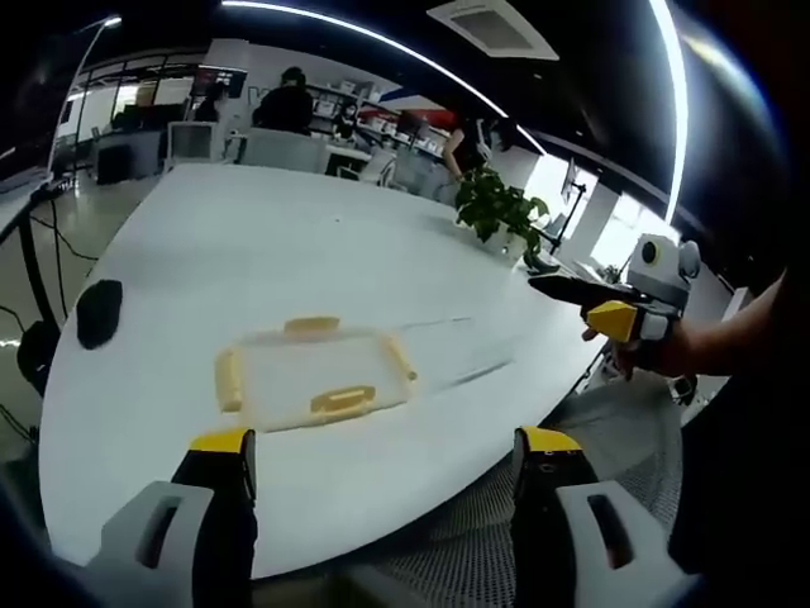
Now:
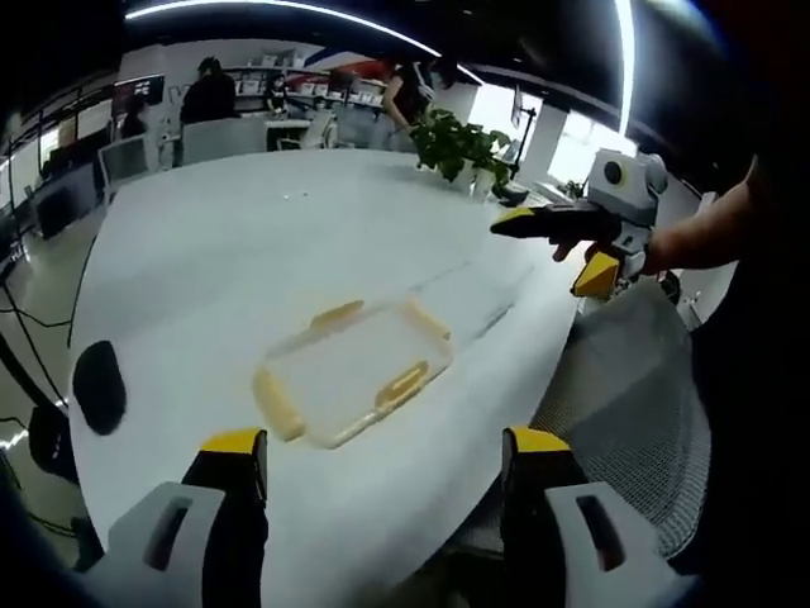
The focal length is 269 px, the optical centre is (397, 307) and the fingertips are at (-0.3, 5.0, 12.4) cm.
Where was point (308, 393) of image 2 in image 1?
[259, 381]
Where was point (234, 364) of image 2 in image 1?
[210, 338]
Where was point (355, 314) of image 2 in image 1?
[330, 332]
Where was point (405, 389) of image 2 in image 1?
[345, 405]
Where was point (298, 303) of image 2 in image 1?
[288, 307]
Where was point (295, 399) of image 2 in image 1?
[244, 381]
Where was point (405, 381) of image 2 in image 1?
[345, 397]
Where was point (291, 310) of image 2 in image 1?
[280, 311]
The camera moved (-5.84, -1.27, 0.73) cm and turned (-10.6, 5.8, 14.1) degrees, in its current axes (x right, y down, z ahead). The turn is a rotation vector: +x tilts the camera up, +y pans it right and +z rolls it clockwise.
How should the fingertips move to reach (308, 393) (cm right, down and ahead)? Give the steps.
Match in image 1: (259, 381)
Lens distortion: too large to triangulate
Estimated depth ≈ 21.5 cm
Right of the camera ≈ -7.7 cm
Down from the camera ≈ 7.4 cm
Offset = (right, down, depth) − fingertips = (-7.7, 7.4, 21.5) − (-0.3, 5.0, 12.4) = (-7.4, 2.4, 9.1) cm
Between the fingers? no
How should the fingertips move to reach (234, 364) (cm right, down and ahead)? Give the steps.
Match in image 1: (210, 338)
Lens distortion: too large to triangulate
Estimated depth ≈ 21.3 cm
Right of the camera ≈ -15.1 cm
Down from the camera ≈ 5.3 cm
Offset = (right, down, depth) − fingertips = (-15.1, 5.3, 21.3) − (-0.3, 5.0, 12.4) = (-14.8, 0.3, 8.9) cm
Between the fingers? no
